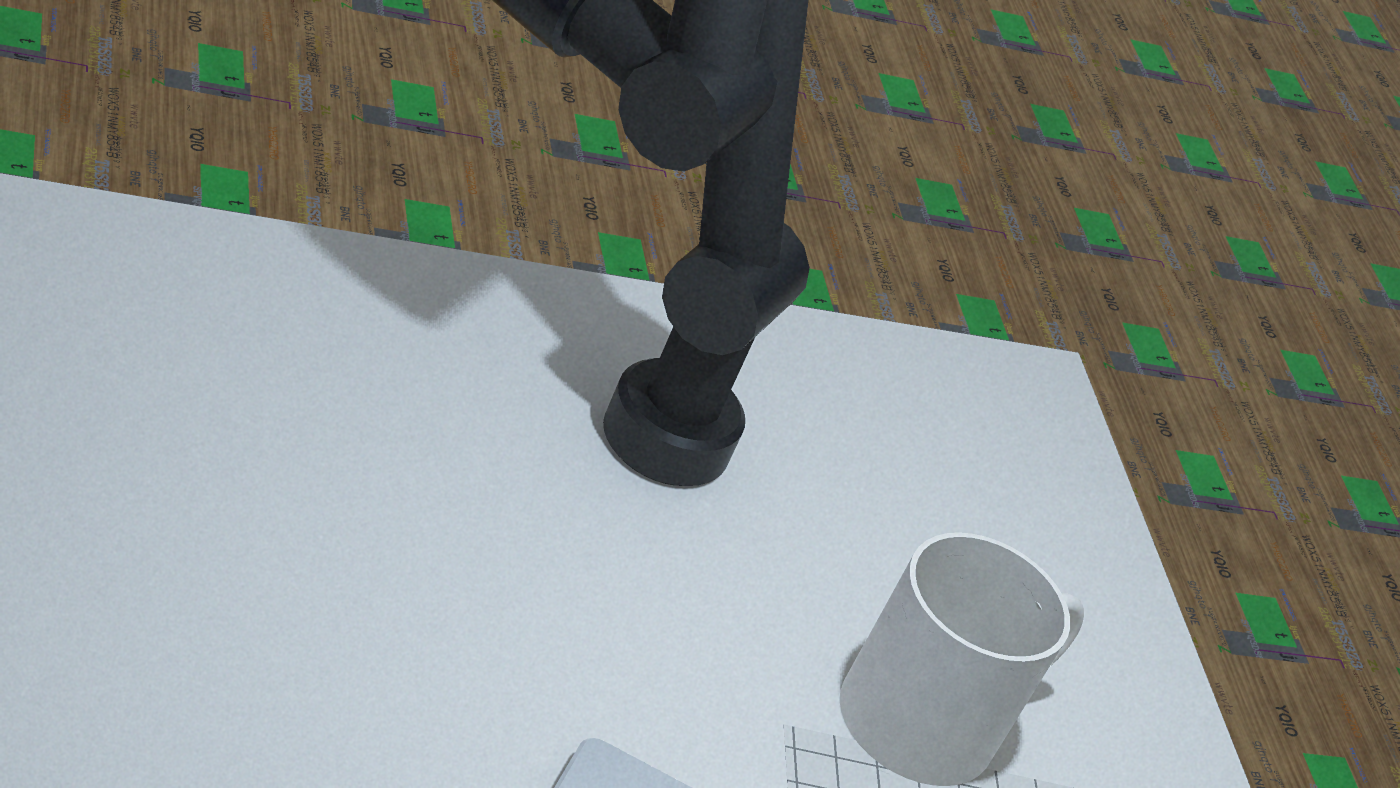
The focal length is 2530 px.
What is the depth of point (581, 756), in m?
1.20
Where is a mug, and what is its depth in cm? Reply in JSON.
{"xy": [948, 682], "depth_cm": 123.9}
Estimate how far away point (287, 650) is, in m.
1.21
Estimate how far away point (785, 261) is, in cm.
133.1
